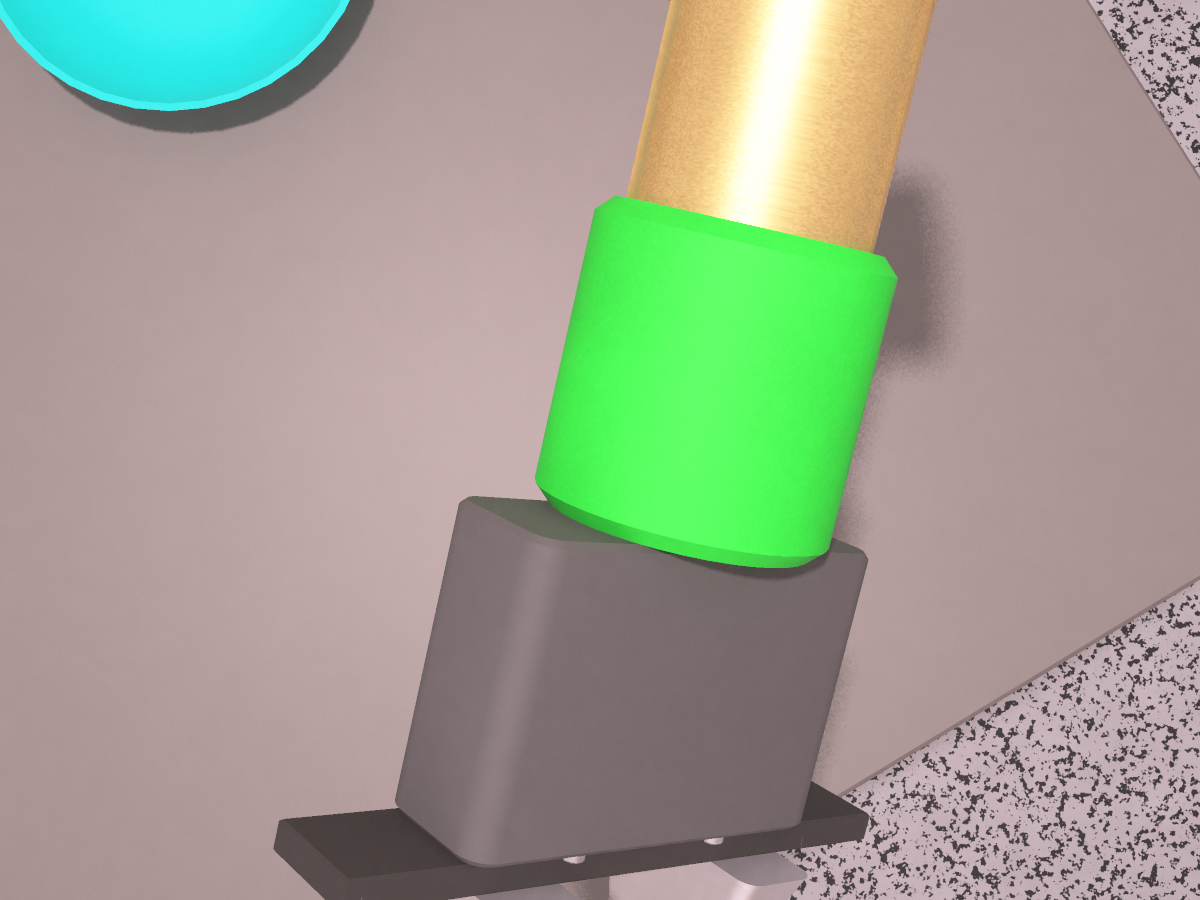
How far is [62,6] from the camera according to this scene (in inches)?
24.86

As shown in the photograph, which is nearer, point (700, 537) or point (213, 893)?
point (700, 537)

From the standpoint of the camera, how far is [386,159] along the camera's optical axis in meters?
0.640

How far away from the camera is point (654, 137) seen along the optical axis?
0.845 feet

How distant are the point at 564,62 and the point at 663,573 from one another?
42.7cm

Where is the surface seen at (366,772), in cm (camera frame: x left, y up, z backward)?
(9.4, -12.9, -62.1)

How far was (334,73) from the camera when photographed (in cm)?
64.3

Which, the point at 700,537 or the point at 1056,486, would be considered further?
the point at 1056,486

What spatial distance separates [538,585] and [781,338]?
0.055 meters

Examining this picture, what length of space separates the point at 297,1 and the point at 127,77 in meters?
0.076

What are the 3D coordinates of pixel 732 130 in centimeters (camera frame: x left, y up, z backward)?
(-2.1, 5.1, -24.7)

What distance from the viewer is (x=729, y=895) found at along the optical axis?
0.287 m

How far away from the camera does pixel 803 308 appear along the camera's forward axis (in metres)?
0.246

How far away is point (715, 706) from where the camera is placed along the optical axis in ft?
0.903

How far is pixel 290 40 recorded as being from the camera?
626 mm

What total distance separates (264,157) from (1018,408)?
327mm

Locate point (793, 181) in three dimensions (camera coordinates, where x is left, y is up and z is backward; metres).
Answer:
(-0.031, 0.043, -0.247)

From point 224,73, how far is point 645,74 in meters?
0.172

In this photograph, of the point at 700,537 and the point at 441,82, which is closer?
the point at 700,537

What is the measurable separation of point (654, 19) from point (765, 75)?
1.372 feet

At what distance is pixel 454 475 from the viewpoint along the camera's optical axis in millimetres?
630
